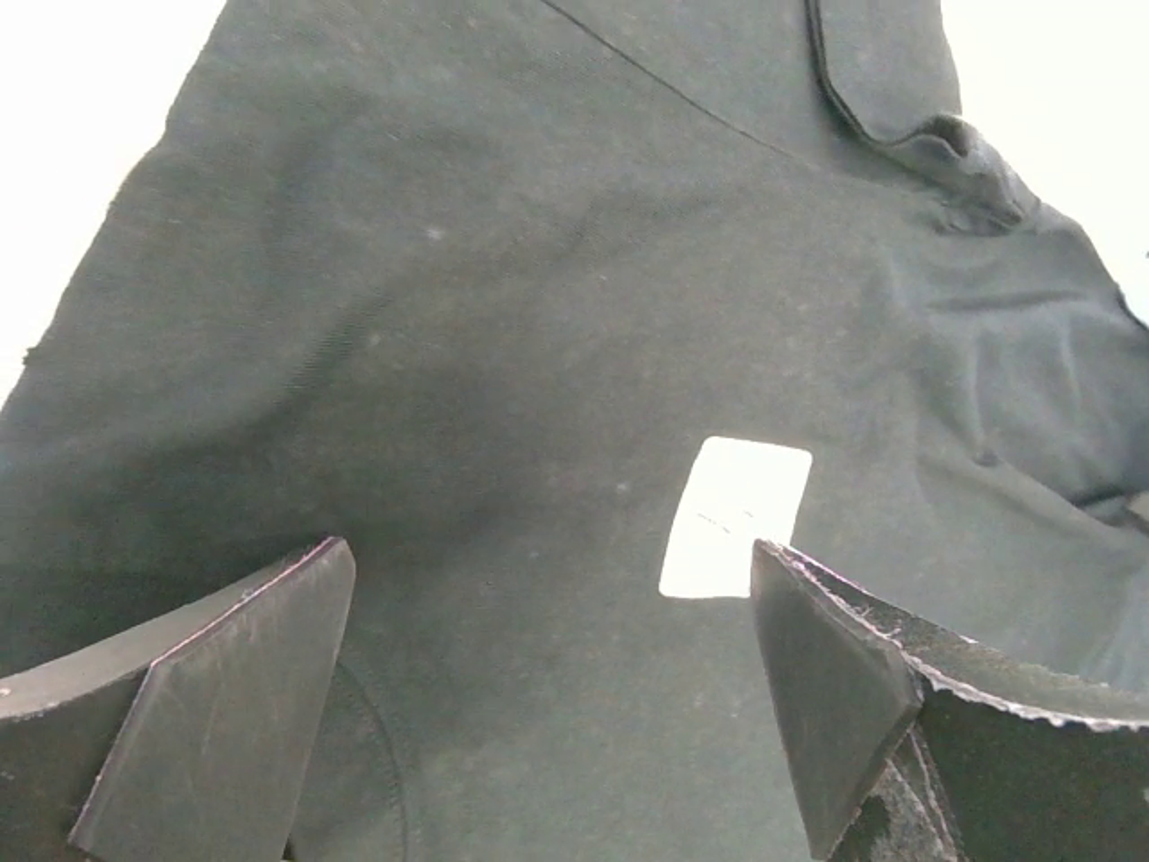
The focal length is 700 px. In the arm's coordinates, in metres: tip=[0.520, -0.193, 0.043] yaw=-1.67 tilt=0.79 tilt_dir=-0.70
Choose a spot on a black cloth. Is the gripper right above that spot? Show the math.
Black cloth: pixel (440, 277)
Where the gripper would land: (493, 514)
Error right in the image ≈ -0.012 m
Error up in the image ≈ 0.056 m
Image right, in the arm's axes = (cos(yaw), sin(yaw)) = (cos(-1.67), sin(-1.67)) = (-0.099, -0.995)
Image up, in the arm's axes = (-sin(yaw), cos(yaw)) = (0.995, -0.099)
Move = error right * image right + error up * image up = -0.012 * (-0.099, -0.995) + 0.056 * (0.995, -0.099) = (0.057, 0.006) m
Target = tip + move = (0.520, -0.193) + (0.057, 0.006) = (0.577, -0.187) m
Length of the move = sqrt(0.057^2 + 0.006^2) = 0.057 m
Lined up (within 0.02 m)? 0.057 >= 0.02, so no
